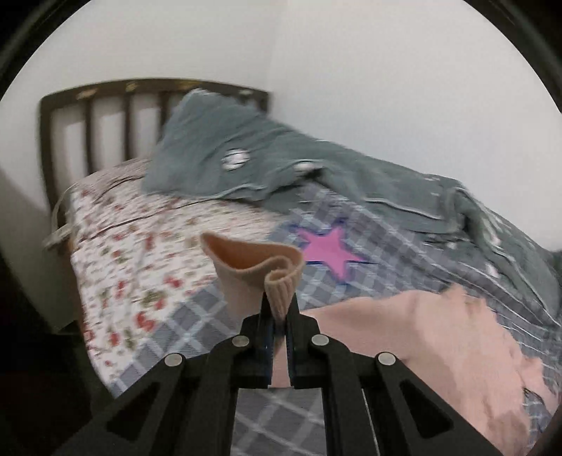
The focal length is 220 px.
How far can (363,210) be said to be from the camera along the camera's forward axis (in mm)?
426

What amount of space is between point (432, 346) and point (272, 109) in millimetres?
1105

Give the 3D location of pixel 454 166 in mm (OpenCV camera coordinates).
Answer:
(690, -304, 590)

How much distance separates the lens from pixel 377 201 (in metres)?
0.448

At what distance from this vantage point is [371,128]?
0.732 m

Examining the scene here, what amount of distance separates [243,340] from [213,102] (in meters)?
0.649

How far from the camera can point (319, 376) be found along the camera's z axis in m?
0.067

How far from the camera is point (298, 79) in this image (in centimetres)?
78.4

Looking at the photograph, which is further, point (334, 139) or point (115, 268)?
point (334, 139)

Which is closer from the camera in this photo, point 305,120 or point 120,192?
point 120,192

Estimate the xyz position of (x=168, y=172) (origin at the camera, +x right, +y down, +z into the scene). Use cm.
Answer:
(-28.0, -18.3, 48.4)

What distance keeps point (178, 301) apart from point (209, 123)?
18.78 inches

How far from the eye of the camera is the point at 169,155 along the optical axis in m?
0.480

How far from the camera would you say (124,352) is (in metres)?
0.201

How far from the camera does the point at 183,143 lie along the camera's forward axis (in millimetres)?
485

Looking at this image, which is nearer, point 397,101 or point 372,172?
point 372,172

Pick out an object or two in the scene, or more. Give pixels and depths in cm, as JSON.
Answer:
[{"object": "dark slatted headboard", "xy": [127, 120], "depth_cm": 44.9}, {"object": "floral sheet", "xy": [140, 253], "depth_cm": 32.2}]

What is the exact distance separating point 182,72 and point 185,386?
32.08 inches
